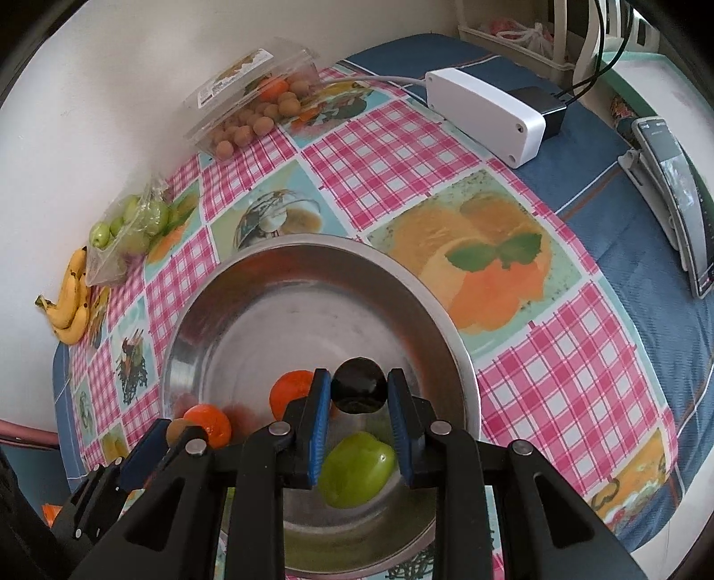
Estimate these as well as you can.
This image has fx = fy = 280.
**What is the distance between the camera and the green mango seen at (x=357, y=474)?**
12.6 cm.

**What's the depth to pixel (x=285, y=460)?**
7.0 cm.

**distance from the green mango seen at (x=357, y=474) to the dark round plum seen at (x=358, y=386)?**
5.4 cm.

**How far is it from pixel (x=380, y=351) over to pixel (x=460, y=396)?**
6.2 cm.

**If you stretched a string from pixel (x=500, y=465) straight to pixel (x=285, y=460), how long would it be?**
6.6 cm.

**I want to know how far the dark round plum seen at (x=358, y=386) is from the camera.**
11.9 cm.

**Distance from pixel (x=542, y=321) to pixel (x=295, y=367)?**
17.1 cm.

